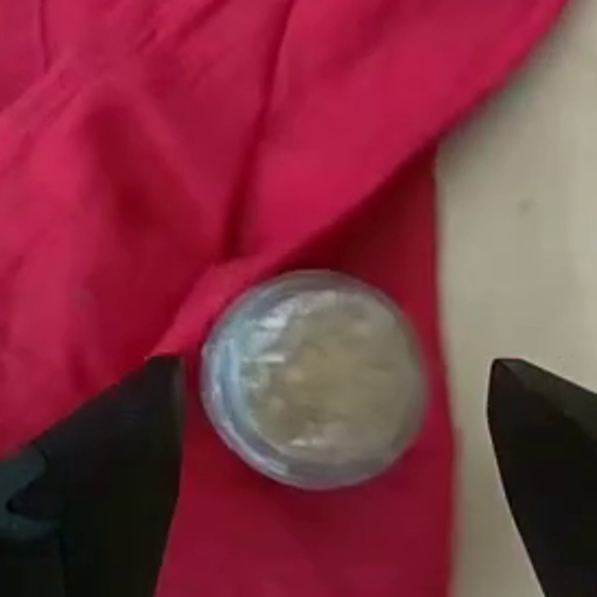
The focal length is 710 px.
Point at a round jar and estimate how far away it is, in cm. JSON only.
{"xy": [315, 375], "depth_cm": 12.4}
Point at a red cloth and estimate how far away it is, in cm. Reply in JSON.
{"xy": [250, 130], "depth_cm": 18.1}
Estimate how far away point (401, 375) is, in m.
0.127
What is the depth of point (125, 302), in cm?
15.7
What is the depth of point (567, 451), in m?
0.082
